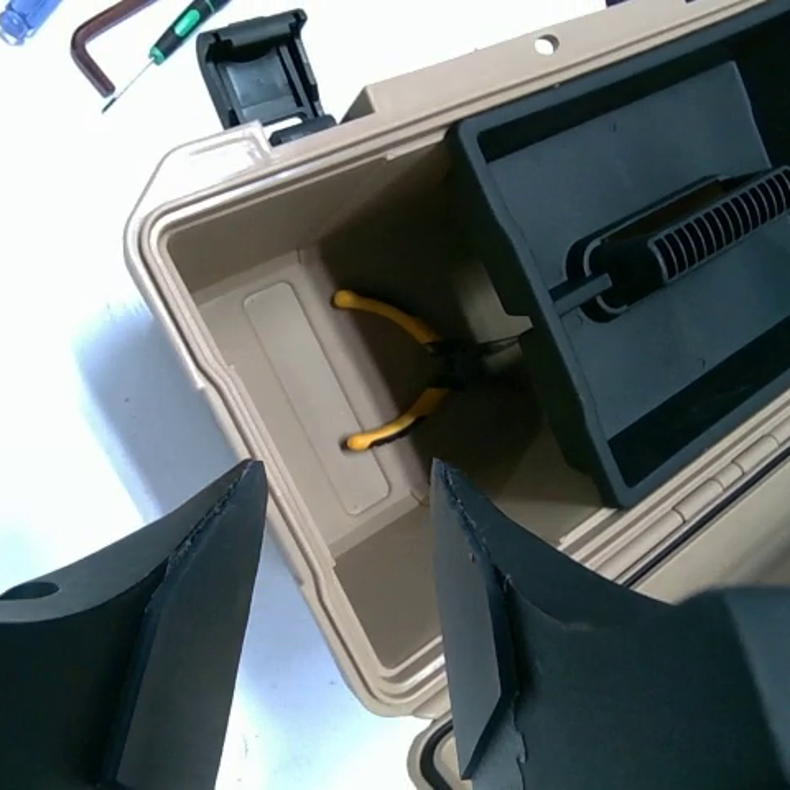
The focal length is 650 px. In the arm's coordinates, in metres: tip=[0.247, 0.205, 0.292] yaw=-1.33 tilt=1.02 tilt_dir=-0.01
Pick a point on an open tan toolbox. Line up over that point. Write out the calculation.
Open tan toolbox: pixel (283, 371)
Spot straight below the gripper: (199, 463)
Gap right in the image ≈ 0.052 m
Gap up in the image ≈ 0.061 m
Image right, in the arm's axes = (cos(yaw), sin(yaw)) = (cos(-1.33), sin(-1.33)) = (0.238, -0.971)
Image up, in the arm's axes = (-sin(yaw), cos(yaw)) = (0.971, 0.238)
Move = gap right × image right + gap up × image up = 0.052 × (0.238, -0.971) + 0.061 × (0.971, 0.238) = (0.072, -0.036) m
New position = tip + move = (0.247, 0.205) + (0.072, -0.036) = (0.319, 0.169) m
Distance to move = √(0.072² + (-0.036)²) = 0.080 m
Already lined up (within 0.02 m)? 0.080 ≥ 0.02, so no
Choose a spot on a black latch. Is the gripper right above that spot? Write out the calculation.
Black latch: pixel (259, 66)
Spot straight below the gripper: (199, 463)
Gap right in the image ≈ 0.003 m
Gap up in the image ≈ 0.185 m
Image right, in the arm's axes = (cos(yaw), sin(yaw)) = (cos(-1.33), sin(-1.33)) = (0.238, -0.971)
Image up, in the arm's axes = (-sin(yaw), cos(yaw)) = (0.971, 0.238)
Move = gap right × image right + gap up × image up = 0.003 × (0.238, -0.971) + 0.185 × (0.971, 0.238) = (0.180, 0.041) m
New position = tip + move = (0.247, 0.205) + (0.180, 0.041) = (0.427, 0.246) m
Distance to move = √(0.180² + 0.041²) = 0.185 m
Lined up (within 0.02 m)? 0.185 ≥ 0.02, so no
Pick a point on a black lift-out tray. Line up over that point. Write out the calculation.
Black lift-out tray: pixel (703, 354)
Spot straight below the gripper: (199, 463)
Gap right in the image ≈ 0.291 m
Gap up in the image ≈ 0.072 m
Image right, in the arm's axes = (cos(yaw), sin(yaw)) = (cos(-1.33), sin(-1.33)) = (0.238, -0.971)
Image up, in the arm's axes = (-sin(yaw), cos(yaw)) = (0.971, 0.238)
Move = gap right × image right + gap up × image up = 0.291 × (0.238, -0.971) + 0.072 × (0.971, 0.238) = (0.139, -0.265) m
New position = tip + move = (0.247, 0.205) + (0.139, -0.265) = (0.386, -0.060) m
Distance to move = √(0.139² + (-0.265)²) = 0.299 m
Already lined up (within 0.02 m)? 0.299 ≥ 0.02, so no
